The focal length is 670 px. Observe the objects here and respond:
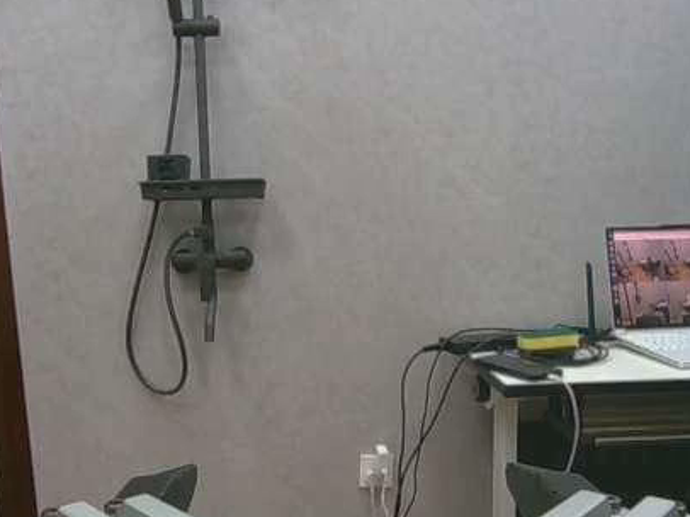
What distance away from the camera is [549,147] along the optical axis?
5.443 ft

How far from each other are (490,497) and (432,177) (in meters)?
0.821

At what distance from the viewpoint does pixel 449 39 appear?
1631mm

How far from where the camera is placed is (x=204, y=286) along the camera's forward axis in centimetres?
152.2

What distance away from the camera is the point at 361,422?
5.463 feet

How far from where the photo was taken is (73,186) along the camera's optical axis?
159.3cm

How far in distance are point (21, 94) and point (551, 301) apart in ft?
4.484

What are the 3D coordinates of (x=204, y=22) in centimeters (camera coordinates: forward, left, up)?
(151.8, 31.0, 51.7)

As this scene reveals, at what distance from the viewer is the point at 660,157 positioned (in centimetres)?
167.6

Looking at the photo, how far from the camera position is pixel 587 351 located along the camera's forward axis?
135.8cm

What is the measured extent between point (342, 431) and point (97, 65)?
1056 millimetres

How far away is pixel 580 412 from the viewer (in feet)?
4.070

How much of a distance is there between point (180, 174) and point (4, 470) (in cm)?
82.7

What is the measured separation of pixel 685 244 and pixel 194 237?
1107 millimetres

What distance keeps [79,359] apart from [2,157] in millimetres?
513

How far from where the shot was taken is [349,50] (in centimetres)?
161.9

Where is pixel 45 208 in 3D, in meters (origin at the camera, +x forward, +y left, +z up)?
(1.591, 0.718, 0.120)

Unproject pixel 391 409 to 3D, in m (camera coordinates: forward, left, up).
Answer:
(1.668, -0.118, -0.380)
